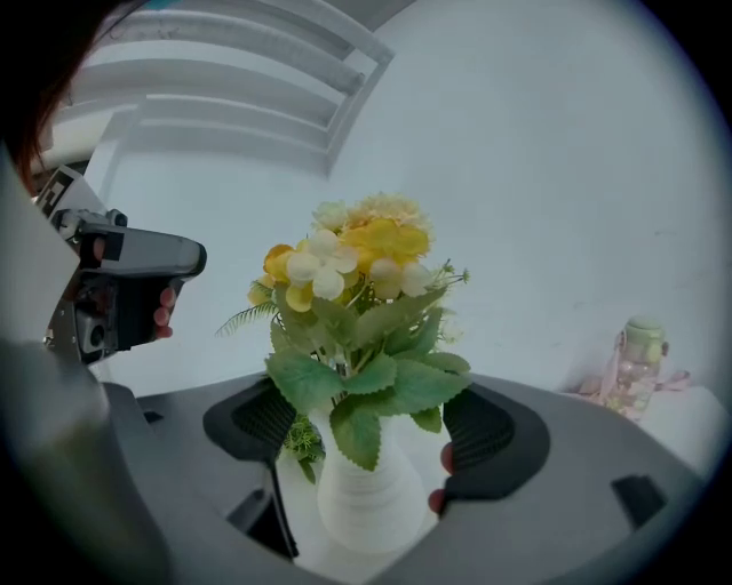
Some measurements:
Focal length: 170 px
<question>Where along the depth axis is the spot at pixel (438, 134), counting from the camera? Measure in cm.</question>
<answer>36.3 cm</answer>
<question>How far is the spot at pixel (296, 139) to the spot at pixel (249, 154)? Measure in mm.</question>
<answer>265 mm</answer>
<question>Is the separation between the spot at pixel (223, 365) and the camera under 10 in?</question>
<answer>no</answer>
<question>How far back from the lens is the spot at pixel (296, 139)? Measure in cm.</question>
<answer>66.1 cm</answer>
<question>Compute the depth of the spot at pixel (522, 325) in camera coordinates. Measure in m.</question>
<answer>0.288 m</answer>
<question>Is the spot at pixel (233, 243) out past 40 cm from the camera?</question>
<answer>yes</answer>
